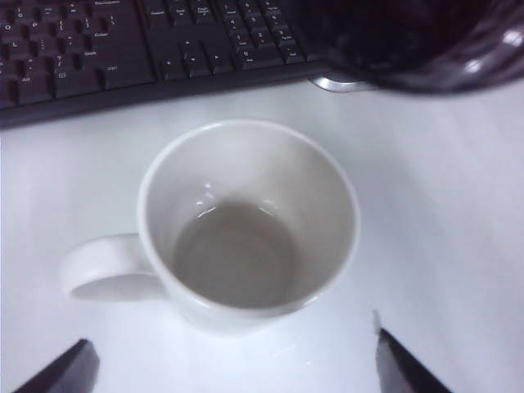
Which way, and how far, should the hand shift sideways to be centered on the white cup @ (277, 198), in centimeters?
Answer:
right 1.3 centimeters
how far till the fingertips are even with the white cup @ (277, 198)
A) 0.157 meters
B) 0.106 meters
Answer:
B
